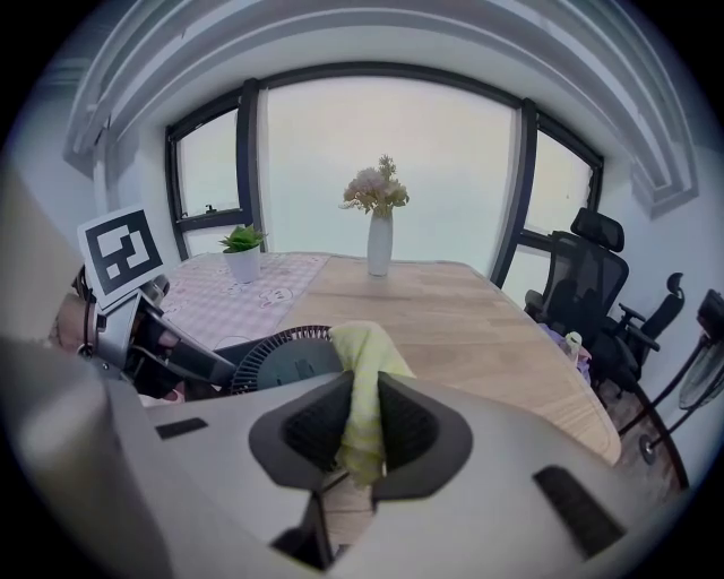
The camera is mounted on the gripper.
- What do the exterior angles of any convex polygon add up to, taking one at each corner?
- They always add up to 360 degrees.
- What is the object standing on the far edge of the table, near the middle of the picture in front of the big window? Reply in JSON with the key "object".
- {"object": "white vase with flowers"}
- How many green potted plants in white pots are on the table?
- Just one
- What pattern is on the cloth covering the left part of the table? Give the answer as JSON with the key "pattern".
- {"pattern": "checked"}
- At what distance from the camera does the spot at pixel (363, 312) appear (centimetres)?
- Approx. 35.5 centimeters.
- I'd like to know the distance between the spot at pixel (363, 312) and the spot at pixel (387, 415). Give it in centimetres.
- Approx. 26.9 centimeters.
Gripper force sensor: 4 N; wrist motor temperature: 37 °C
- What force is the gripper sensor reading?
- 4 N
